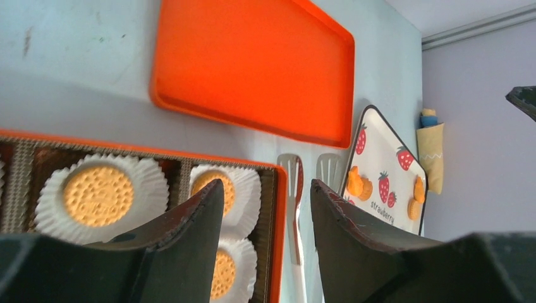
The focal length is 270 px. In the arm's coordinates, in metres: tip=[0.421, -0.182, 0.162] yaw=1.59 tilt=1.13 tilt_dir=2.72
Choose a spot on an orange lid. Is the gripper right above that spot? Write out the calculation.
Orange lid: pixel (253, 67)
Where the gripper would land: (178, 180)
Offset right in the image ~ 0.104 m
Offset up in the image ~ 0.136 m
Image right, in the arm's axes = (cos(yaw), sin(yaw)) = (cos(1.59), sin(1.59)) = (-0.019, 1.000)
Image up, in the arm's axes = (-sin(yaw), cos(yaw)) = (-1.000, -0.019)
Move = offset right * image right + offset up * image up = 0.104 * (-0.019, 1.000) + 0.136 * (-1.000, -0.019) = (-0.138, 0.101) m
Goal = tip + move = (0.421, -0.182) + (-0.138, 0.101) = (0.283, -0.081) m
Distance to move = sqrt((-0.138)**2 + 0.101**2) = 0.171 m
Lined up (within 0.02 m)? 0.171 >= 0.02, so no
